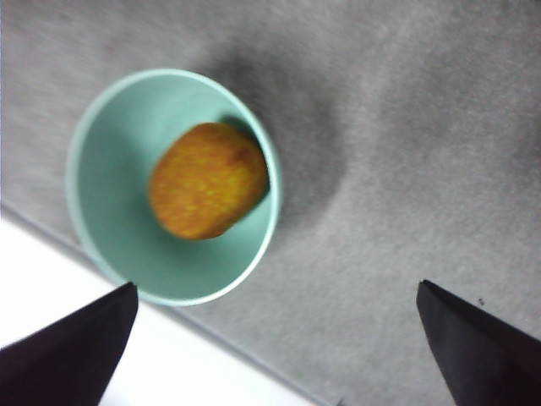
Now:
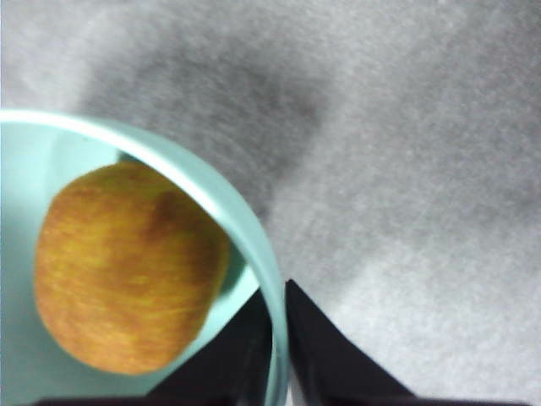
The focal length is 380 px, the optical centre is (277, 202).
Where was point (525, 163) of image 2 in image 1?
[428, 109]
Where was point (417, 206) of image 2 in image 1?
[368, 140]
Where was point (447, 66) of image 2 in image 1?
[377, 56]
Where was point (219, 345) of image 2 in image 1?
on the gripper
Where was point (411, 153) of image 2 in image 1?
[362, 107]
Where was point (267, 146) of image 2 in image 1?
[280, 109]
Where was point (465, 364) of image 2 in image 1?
[411, 252]
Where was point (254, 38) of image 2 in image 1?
[273, 49]
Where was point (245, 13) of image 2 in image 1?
[268, 37]
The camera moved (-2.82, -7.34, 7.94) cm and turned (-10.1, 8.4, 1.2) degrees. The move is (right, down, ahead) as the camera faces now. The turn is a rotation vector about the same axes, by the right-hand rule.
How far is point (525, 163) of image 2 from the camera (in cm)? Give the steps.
Same point in image 1: (428, 109)
Lens distortion: small
Corrected for the turn = (428, 109) rotated by (10.1, -8.4, -1.2) degrees = (371, 38)
Shift in x = 371 − 525 = -154 px
Pixels from centre = 371 − 277 = 94 px
Depth = (focal length × move right − pixels from centre × move ahead) ÷ shift = (380 × (-2.82) − 94 × 7.94) ÷ (-154) = (-1071.6 − 746.36) ÷ (-154) = -1817.96 ÷ (-154) = 11.8 cm
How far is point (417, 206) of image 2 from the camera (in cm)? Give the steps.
Same point in image 1: (368, 140)
Lens distortion: small
Corrected for the turn = (368, 140) rotated by (10.1, -8.4, -1.2) degrees = (311, 69)
Shift in y = 69 − 206 = -137 px
Pixels from centre = 69 − 202 = -133 px
Depth = (focal length × move down − pixels from centre × move ahead) ÷ shift = (380 × (-7.34) − (-133) × 7.94) ÷ (-137) = (-2789.2 − (-1056.02)) ÷ (-137) = -1733.18 ÷ (-137) = 12.7 cm
